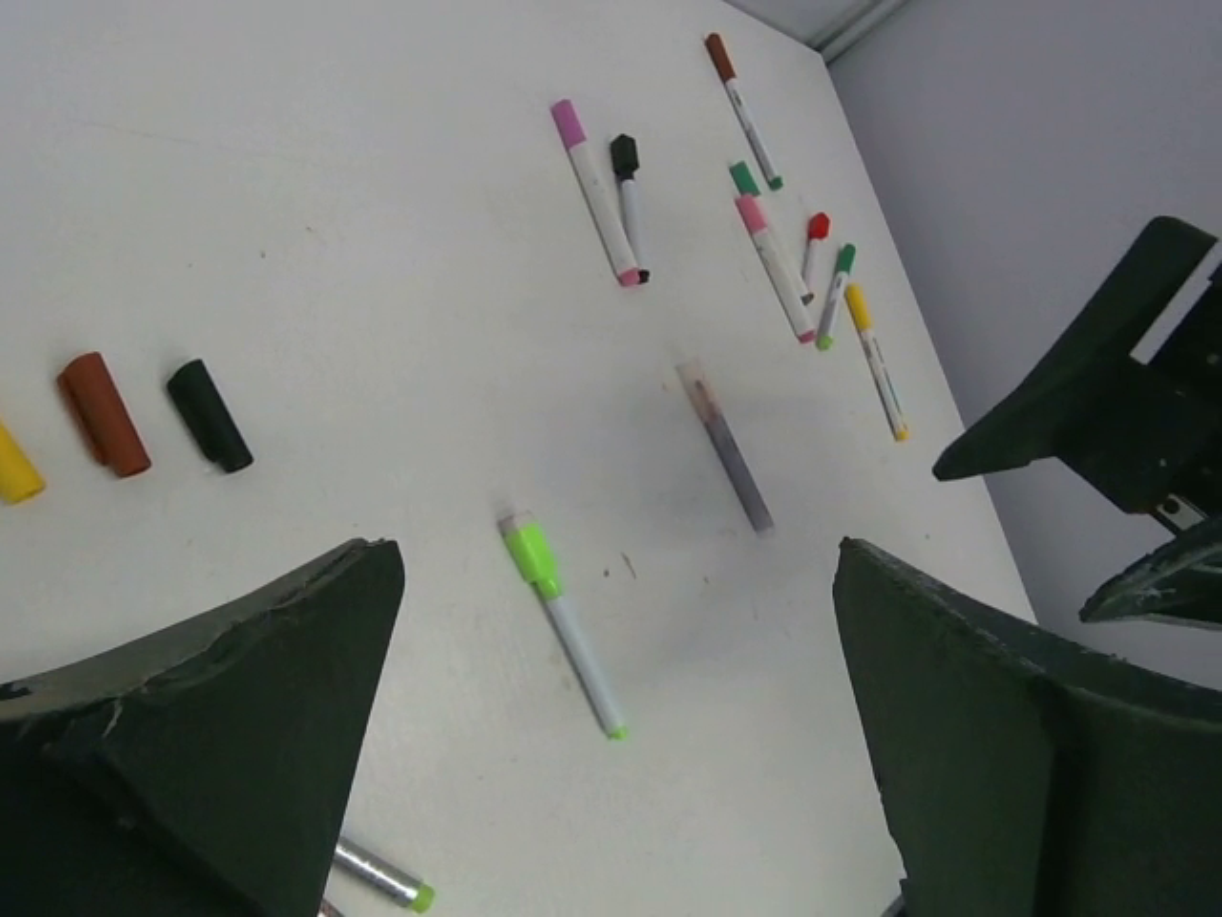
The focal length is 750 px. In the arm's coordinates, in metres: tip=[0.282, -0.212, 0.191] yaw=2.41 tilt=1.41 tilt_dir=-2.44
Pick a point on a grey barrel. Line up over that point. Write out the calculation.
Grey barrel: pixel (726, 449)
Where the gripper would land: (304, 682)
Offset right in the image ≈ 0.219 m
Offset up in the image ≈ 0.169 m
Image right, in the arm's axes = (cos(yaw), sin(yaw)) = (cos(2.41), sin(2.41)) = (-0.744, 0.668)
Image up, in the arm's axes = (-sin(yaw), cos(yaw)) = (-0.668, -0.744)
Move = offset right × image right + offset up × image up = 0.219 × (-0.744, 0.668) + 0.169 × (-0.668, -0.744) = (-0.276, 0.021) m
New position = tip + move = (0.282, -0.212) + (-0.276, 0.021) = (0.006, -0.191) m
Distance to move = √((-0.276)² + 0.021²) = 0.277 m
Lined up to begin with (within 0.02 m)? 0.277 ≥ 0.02, so no
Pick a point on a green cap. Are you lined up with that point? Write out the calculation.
Green cap: pixel (529, 554)
Where the gripper would land: (304, 682)
Offset right in the image ≈ 0.083 m
Offset up in the image ≈ 0.066 m
Image right, in the arm's axes = (cos(yaw), sin(yaw)) = (cos(2.41), sin(2.41)) = (-0.744, 0.668)
Image up, in the arm's axes = (-sin(yaw), cos(yaw)) = (-0.668, -0.744)
Move = offset right × image right + offset up × image up = 0.083 × (-0.744, 0.668) + 0.066 × (-0.668, -0.744) = (-0.106, 0.006) m
New position = tip + move = (0.282, -0.212) + (-0.106, 0.006) = (0.176, -0.206) m
Distance to move = √((-0.106)² + 0.006²) = 0.106 m
Lined up (within 0.02 m)? 0.106 ≥ 0.02, so no
